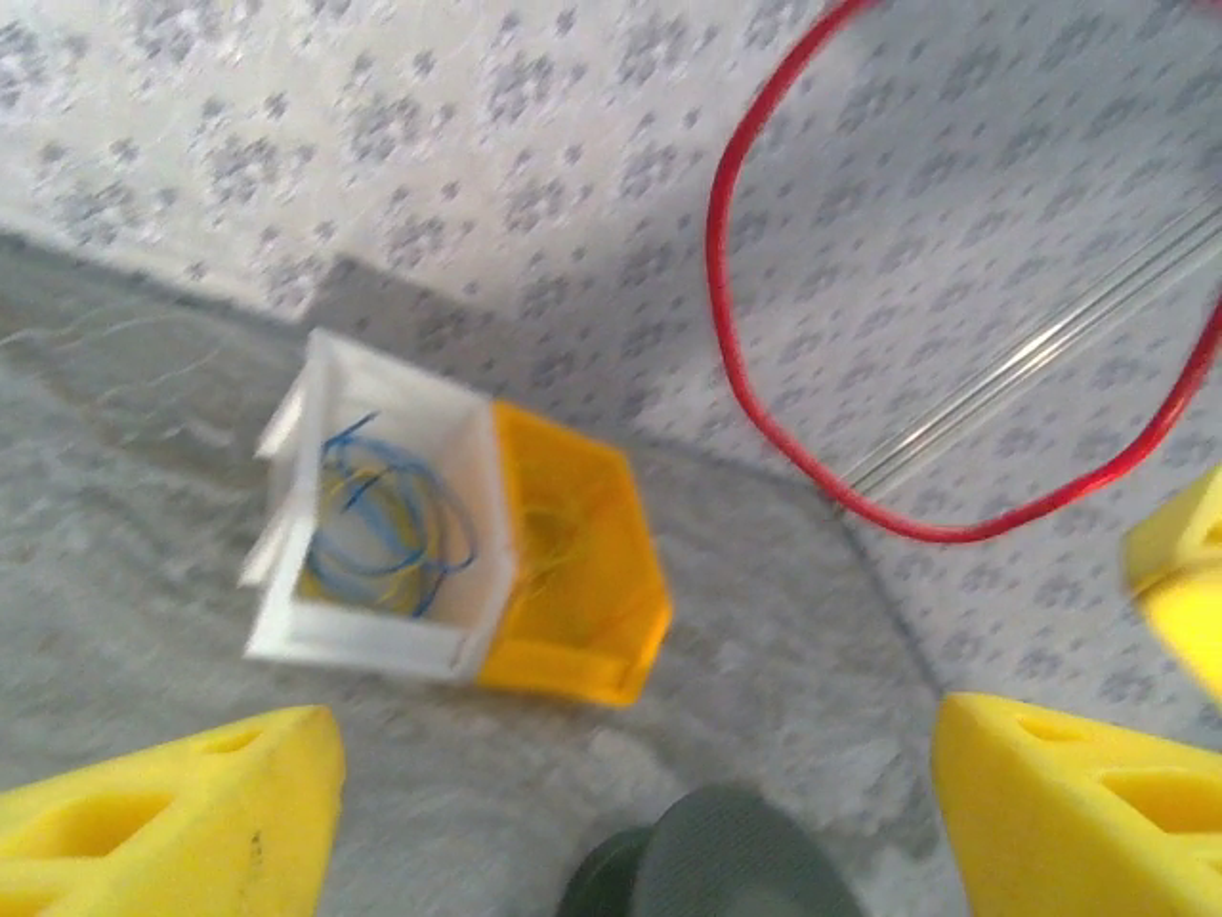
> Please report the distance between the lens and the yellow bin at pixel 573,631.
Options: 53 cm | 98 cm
53 cm
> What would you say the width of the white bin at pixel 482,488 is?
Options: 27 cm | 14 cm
14 cm
